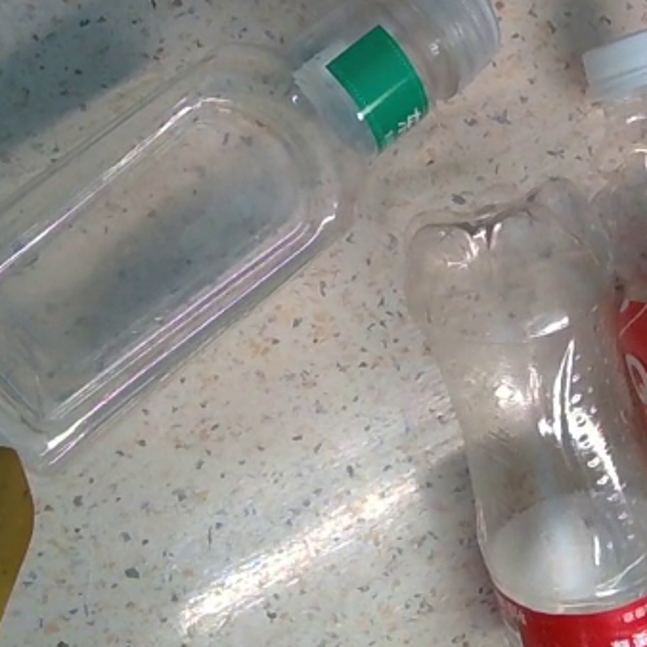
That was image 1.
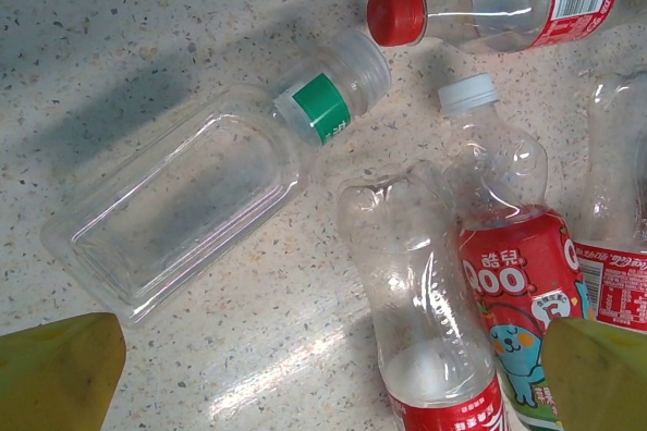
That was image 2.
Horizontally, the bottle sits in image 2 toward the left.
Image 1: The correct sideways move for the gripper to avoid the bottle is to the right.
